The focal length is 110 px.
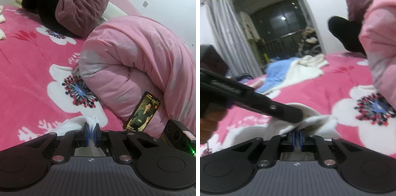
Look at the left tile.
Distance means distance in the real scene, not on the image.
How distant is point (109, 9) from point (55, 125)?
1.23 m

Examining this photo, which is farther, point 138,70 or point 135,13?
point 135,13

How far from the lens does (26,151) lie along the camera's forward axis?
6.0cm

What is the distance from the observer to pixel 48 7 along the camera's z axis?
41.6 cm

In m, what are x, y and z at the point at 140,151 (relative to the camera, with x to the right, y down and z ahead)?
(0.030, 0.036, 0.068)

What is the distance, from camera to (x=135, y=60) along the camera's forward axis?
276 millimetres

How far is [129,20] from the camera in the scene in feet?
0.85

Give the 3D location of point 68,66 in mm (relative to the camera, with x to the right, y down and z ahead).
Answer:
(-102, -109, 371)

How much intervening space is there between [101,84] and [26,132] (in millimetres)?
223

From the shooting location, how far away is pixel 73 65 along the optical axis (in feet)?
1.31

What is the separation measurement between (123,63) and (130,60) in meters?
0.02

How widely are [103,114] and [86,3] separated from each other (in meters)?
0.58

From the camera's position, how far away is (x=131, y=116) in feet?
1.14

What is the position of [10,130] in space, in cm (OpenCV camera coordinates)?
(-13.7, 5.2, 13.5)

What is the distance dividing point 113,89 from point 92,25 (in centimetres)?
54.0

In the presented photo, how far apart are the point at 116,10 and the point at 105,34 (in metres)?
1.03

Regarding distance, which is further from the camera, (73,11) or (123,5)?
(123,5)

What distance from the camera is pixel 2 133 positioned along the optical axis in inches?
4.79

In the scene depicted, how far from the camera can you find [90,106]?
312 millimetres

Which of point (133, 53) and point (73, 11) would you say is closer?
point (133, 53)

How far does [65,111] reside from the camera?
0.802 ft

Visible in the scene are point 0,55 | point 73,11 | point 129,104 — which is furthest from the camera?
point 73,11

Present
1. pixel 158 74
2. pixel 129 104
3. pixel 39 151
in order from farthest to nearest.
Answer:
1. pixel 129 104
2. pixel 158 74
3. pixel 39 151
